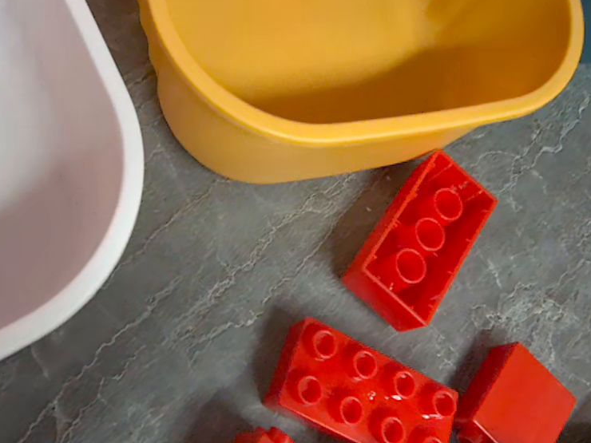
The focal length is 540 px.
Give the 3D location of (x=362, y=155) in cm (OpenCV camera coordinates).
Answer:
(2.3, -2.2, 20.5)

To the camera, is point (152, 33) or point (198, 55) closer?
point (152, 33)

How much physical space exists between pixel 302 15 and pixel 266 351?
146 mm

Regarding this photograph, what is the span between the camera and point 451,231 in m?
0.235

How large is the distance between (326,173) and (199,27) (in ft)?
0.274

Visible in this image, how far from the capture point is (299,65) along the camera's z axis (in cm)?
24.9

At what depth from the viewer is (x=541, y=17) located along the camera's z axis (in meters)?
0.229

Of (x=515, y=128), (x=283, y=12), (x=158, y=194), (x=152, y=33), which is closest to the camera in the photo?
(x=152, y=33)

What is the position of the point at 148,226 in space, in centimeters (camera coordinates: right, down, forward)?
(-5.8, 0.2, 20.5)

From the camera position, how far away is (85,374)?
18.1 cm

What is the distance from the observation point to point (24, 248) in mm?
183

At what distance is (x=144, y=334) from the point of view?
192 mm

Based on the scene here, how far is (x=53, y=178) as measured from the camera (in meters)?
0.192

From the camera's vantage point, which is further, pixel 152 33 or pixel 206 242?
pixel 206 242

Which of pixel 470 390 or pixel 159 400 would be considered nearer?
pixel 159 400

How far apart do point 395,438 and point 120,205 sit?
4.81 inches

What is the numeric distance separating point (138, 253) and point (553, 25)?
0.177 m

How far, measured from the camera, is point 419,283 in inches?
8.77

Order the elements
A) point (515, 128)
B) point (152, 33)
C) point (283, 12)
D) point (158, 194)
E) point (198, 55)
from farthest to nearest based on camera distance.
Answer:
1. point (515, 128)
2. point (283, 12)
3. point (198, 55)
4. point (158, 194)
5. point (152, 33)

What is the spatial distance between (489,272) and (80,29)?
7.65 inches

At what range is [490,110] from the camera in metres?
0.190

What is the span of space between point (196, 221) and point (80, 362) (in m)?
0.067

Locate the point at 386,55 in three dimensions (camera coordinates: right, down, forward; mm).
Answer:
(41, -73, 268)
